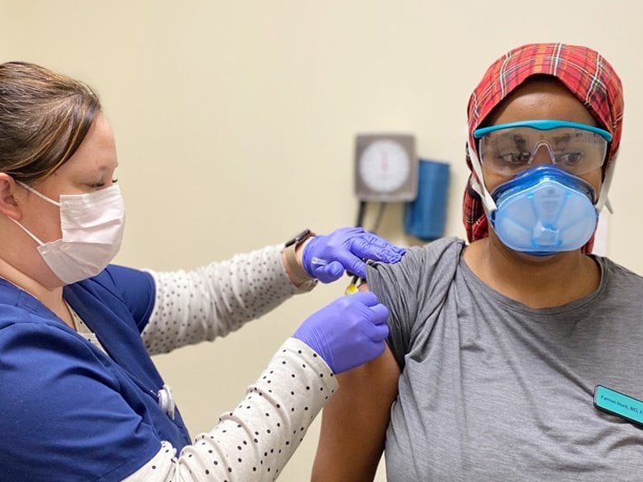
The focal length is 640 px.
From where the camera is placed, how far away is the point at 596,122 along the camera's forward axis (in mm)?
1100

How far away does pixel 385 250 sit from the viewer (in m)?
1.36

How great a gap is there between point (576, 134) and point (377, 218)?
2.91 feet

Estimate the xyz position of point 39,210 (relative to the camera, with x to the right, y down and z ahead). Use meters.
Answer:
(-0.49, -0.05, 1.10)

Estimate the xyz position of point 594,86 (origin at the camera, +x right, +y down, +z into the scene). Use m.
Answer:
(0.46, -0.26, 1.08)

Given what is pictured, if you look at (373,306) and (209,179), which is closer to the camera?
(373,306)

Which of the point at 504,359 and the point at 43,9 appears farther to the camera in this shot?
the point at 43,9

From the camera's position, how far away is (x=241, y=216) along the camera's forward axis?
2104 millimetres

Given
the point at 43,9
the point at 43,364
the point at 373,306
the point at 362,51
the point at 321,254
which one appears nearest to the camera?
the point at 43,364

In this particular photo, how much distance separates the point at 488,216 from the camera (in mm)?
1145

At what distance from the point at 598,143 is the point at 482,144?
19cm

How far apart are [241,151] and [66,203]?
995 mm

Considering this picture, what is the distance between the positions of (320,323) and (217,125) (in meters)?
1.11

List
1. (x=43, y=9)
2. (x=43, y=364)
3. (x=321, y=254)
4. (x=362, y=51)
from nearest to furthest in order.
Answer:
1. (x=43, y=364)
2. (x=321, y=254)
3. (x=362, y=51)
4. (x=43, y=9)

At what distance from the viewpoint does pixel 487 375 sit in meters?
1.09

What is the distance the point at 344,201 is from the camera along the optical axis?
196cm

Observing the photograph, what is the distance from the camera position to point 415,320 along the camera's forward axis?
1196 millimetres

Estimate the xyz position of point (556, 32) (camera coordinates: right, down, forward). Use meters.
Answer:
(0.61, -0.54, 1.69)

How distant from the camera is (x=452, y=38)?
178 centimetres

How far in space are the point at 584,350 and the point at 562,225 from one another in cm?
22

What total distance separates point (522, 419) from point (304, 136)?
118 cm

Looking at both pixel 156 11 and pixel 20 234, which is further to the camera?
pixel 156 11

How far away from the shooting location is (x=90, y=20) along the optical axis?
2.22 meters
